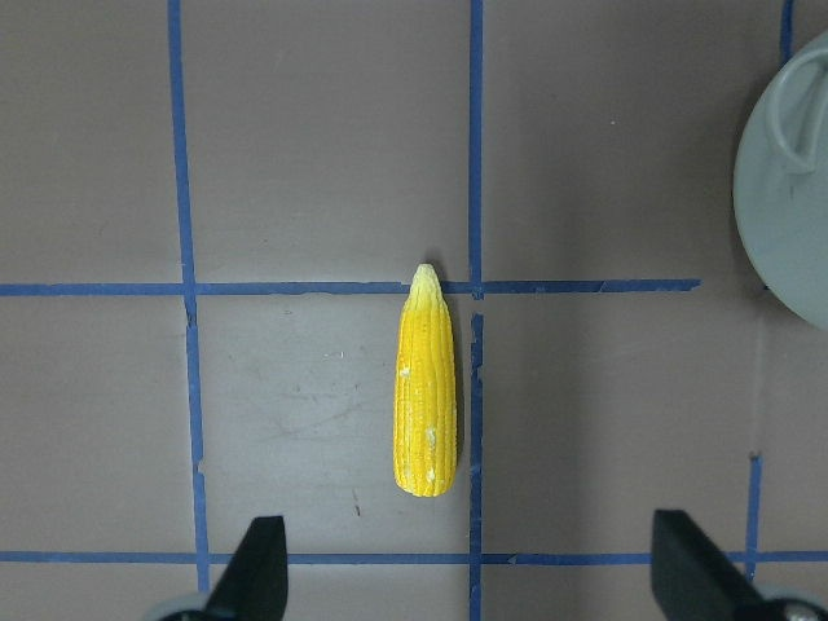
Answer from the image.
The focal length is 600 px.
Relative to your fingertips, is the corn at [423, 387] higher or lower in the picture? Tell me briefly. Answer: In the picture, the corn at [423, 387] appears higher than the fingertips.
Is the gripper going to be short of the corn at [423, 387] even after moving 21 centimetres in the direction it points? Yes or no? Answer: Yes.
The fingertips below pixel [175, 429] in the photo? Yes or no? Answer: Yes.
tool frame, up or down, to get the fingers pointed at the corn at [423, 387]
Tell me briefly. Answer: You'd move down.
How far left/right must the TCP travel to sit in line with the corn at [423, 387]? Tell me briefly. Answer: It comes to 1.0 centimetres left.
